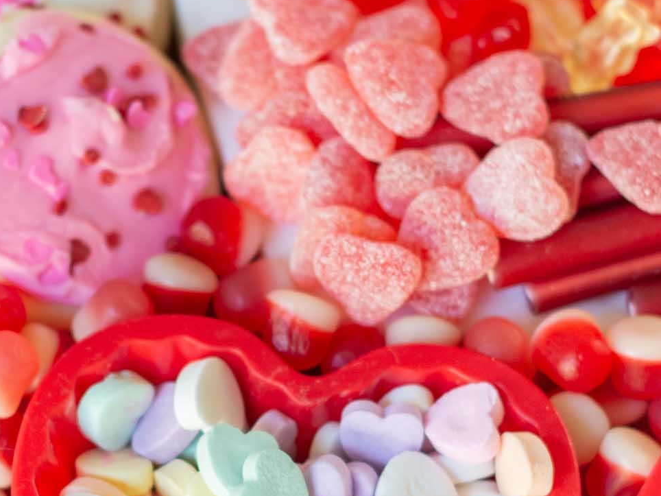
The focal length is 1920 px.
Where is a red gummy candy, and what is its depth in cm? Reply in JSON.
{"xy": [498, 98], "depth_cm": 39.5}
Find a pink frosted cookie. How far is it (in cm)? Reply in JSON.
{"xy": [52, 156], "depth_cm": 39.7}
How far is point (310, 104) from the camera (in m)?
0.406
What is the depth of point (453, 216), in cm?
38.7
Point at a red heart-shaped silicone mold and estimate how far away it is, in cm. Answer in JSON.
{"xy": [312, 411], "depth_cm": 37.5}
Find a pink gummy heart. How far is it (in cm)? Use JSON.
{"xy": [300, 18], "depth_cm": 40.5}
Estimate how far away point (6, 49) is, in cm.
39.6
